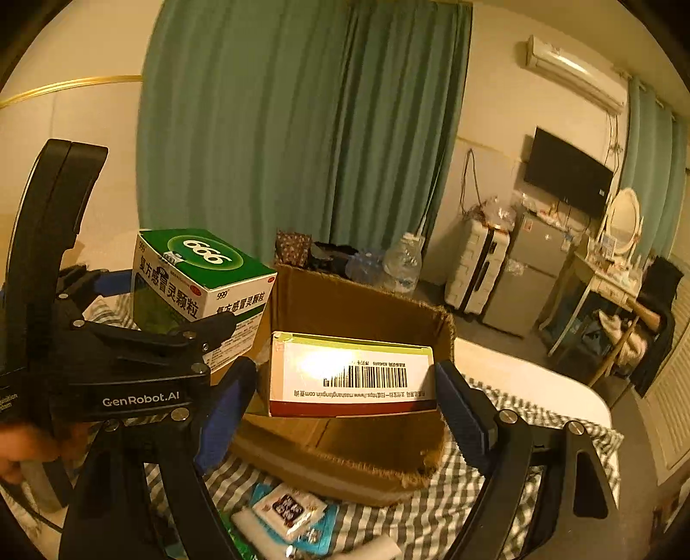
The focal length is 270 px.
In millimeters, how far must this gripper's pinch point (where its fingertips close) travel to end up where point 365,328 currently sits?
247

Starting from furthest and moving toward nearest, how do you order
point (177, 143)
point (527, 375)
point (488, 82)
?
point (488, 82), point (177, 143), point (527, 375)

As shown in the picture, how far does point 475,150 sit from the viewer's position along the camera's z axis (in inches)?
60.61

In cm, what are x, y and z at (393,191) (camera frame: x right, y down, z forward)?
(38.3, -76.5, 197.4)

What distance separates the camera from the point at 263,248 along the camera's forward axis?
5.057ft

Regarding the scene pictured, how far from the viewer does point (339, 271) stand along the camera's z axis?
1872 mm

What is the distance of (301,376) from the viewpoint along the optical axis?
9.0cm

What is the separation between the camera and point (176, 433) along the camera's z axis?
2.38 inches

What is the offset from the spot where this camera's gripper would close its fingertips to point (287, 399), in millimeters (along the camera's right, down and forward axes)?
(-21, 2, -44)

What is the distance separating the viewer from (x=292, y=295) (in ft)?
1.291

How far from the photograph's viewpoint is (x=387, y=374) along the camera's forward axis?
100mm

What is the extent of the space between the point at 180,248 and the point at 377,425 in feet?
1.005

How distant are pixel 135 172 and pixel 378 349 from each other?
97.1 cm

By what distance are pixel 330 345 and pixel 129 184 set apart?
95.0 cm

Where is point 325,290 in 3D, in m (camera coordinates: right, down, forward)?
(-0.028, 0.001, 0.370)

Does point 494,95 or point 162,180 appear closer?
point 162,180

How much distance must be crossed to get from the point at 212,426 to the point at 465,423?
0.084 metres

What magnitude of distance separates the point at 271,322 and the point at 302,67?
157.9 cm

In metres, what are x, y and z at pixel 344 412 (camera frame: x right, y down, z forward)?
(0.000, 0.045, 0.089)

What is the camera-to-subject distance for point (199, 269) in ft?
0.480

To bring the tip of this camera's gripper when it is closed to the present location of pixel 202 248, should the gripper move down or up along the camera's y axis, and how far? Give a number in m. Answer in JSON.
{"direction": "up", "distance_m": 0.066}

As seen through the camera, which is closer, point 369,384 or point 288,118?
point 369,384

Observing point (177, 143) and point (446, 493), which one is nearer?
point (446, 493)

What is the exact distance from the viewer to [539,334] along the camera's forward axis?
64.10 inches

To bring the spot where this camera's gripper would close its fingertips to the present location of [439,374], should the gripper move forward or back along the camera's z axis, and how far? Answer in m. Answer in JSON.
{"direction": "back", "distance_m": 0.027}

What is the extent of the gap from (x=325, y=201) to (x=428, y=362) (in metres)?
2.160

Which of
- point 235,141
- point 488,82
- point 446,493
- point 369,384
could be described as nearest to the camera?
point 369,384
